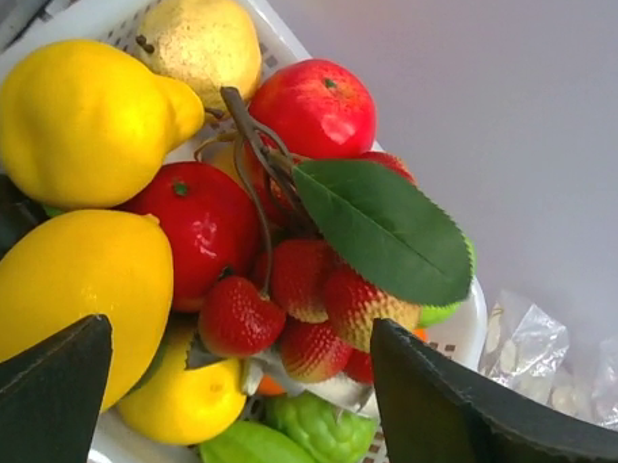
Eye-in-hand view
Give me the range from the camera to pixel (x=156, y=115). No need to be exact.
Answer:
About 20 cm from the camera.
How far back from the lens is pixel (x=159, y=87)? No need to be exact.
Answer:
The camera is 21 cm from pixel (x=159, y=87).
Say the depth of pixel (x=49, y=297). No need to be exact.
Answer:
It's about 17 cm away.
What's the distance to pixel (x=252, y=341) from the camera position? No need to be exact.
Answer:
That's 24 cm.
